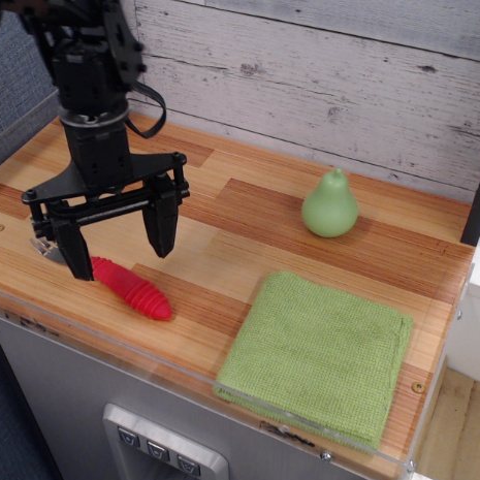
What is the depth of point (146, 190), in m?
0.401
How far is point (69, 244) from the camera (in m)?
0.385
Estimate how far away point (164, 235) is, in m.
0.410
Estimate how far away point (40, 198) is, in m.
0.368
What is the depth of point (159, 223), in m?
0.402
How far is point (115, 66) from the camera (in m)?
0.338
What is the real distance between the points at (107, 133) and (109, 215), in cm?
6.0
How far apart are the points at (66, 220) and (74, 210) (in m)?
0.014
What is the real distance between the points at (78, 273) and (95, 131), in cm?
10.2
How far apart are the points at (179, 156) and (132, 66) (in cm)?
6.9
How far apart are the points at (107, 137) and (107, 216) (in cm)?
5.8
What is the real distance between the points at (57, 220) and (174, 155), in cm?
8.4
